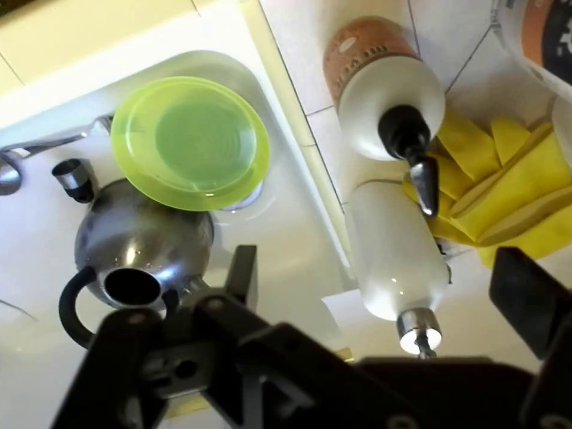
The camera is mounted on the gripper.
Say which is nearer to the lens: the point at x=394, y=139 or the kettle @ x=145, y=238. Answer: point at x=394, y=139
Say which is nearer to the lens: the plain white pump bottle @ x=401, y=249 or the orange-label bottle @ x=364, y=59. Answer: orange-label bottle
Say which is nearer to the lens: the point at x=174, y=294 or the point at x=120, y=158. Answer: point at x=120, y=158
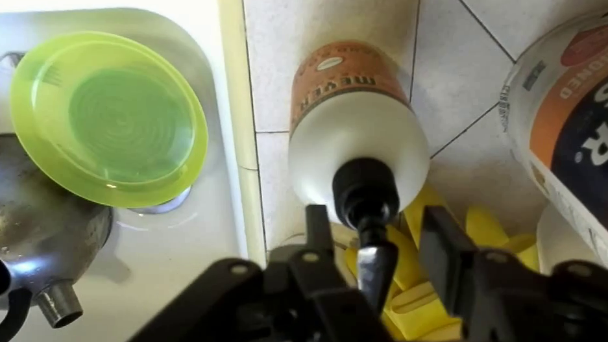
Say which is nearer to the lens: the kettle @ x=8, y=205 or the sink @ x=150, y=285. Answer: kettle
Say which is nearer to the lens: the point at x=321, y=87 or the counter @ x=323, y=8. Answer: point at x=321, y=87
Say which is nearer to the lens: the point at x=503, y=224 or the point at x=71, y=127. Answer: point at x=503, y=224
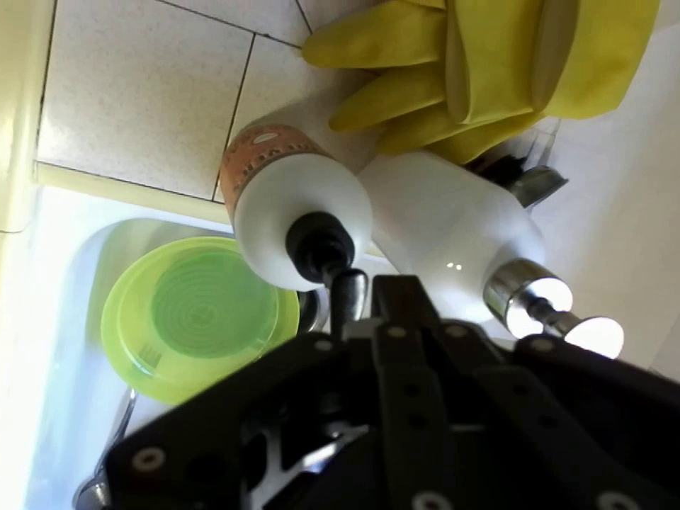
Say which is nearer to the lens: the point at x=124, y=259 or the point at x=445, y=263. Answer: point at x=445, y=263
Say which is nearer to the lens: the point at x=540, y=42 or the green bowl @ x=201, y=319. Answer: point at x=540, y=42
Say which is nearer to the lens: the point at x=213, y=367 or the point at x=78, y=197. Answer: point at x=78, y=197
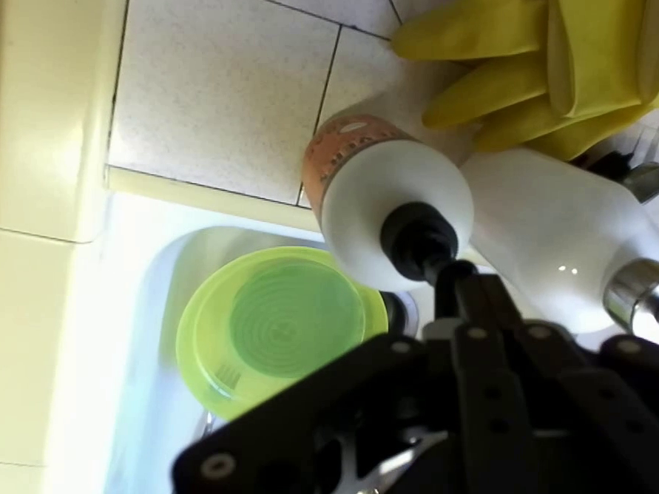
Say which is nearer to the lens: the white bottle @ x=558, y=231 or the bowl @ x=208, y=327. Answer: white bottle
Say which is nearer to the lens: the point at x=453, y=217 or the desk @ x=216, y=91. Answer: point at x=453, y=217
